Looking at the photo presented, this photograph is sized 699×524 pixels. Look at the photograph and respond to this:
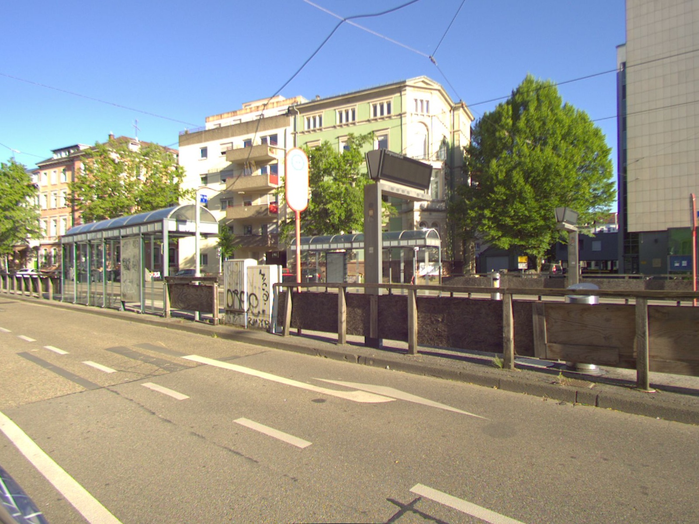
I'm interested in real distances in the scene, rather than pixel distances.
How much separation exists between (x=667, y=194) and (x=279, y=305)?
1373 inches

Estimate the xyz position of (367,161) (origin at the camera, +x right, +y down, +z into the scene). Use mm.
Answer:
(291, -1625, 7251)

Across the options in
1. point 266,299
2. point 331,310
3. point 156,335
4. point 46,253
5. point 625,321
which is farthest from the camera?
point 46,253

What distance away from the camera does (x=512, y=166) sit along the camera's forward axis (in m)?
30.6

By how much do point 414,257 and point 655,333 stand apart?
1589cm

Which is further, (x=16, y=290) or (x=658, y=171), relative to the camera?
(x=658, y=171)

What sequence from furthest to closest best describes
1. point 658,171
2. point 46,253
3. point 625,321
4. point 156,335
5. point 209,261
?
1. point 46,253
2. point 209,261
3. point 658,171
4. point 156,335
5. point 625,321

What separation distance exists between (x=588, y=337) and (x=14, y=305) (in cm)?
2088

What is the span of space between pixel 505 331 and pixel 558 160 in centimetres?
2595

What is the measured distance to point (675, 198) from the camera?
32.2 meters

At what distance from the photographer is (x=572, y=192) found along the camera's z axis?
33.8 meters

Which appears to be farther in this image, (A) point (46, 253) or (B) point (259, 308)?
(A) point (46, 253)

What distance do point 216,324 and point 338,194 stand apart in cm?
2234

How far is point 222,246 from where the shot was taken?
39.4 metres

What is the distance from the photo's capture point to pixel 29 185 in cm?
5631

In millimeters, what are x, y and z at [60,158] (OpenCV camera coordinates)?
(-39602, -13733, 58965)

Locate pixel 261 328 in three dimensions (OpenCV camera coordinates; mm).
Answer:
(-1783, 1306, 8823)

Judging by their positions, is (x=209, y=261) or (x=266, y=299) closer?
(x=266, y=299)

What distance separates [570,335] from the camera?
509 centimetres

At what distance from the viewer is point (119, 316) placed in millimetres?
12119

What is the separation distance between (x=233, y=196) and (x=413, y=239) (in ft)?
96.5

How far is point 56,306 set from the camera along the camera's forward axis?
15657 mm

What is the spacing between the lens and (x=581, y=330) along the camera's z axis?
16.6 ft
